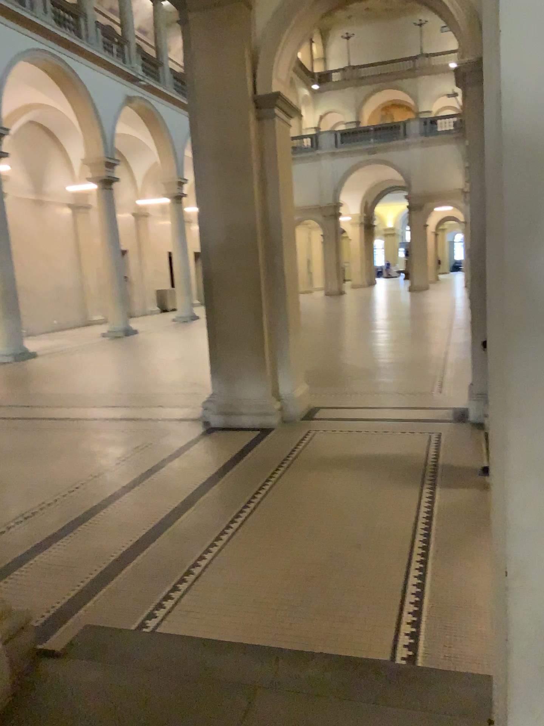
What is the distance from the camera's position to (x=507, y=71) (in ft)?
3.23

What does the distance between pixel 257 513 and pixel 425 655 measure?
1.64 metres

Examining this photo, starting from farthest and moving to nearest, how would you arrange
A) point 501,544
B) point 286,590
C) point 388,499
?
point 388,499 > point 286,590 > point 501,544

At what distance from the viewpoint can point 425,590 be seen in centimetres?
278

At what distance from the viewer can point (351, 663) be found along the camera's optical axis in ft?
7.63

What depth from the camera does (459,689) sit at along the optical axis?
7.00 ft

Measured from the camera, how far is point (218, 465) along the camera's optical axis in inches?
192

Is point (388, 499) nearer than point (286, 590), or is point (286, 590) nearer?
point (286, 590)

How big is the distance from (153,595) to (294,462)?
203 centimetres

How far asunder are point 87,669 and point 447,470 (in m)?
2.79

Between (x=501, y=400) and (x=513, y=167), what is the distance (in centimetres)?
45

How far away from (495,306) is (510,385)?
0.28 meters

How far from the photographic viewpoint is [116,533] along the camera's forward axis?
12.0 feet

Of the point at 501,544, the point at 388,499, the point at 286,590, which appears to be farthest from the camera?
the point at 388,499

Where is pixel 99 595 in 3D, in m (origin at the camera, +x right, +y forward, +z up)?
(-0.84, 2.94, -1.17)

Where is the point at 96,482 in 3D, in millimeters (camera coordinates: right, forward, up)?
(-1347, 4652, -980)

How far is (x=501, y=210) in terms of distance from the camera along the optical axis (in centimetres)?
108

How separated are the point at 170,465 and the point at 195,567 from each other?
6.11 feet

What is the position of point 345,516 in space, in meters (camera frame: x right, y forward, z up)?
(0.46, 3.66, -0.98)

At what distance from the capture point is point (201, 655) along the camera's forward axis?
8.00 feet

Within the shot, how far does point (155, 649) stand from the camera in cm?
251
